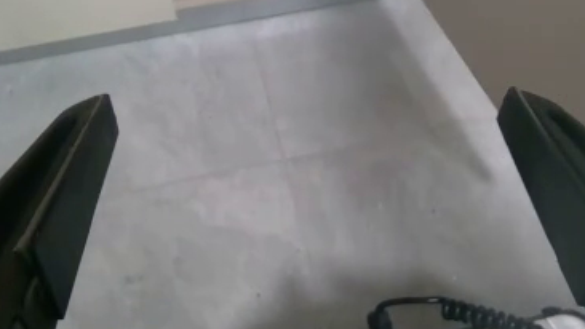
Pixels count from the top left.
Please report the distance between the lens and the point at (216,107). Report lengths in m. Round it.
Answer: 0.81 metres
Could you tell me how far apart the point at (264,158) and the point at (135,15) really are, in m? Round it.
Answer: 0.28 metres
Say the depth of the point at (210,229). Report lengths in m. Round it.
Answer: 0.75 metres
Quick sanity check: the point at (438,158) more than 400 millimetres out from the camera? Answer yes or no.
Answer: Yes
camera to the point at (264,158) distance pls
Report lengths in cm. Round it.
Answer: 79 centimetres
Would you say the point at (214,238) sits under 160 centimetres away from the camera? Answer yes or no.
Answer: Yes
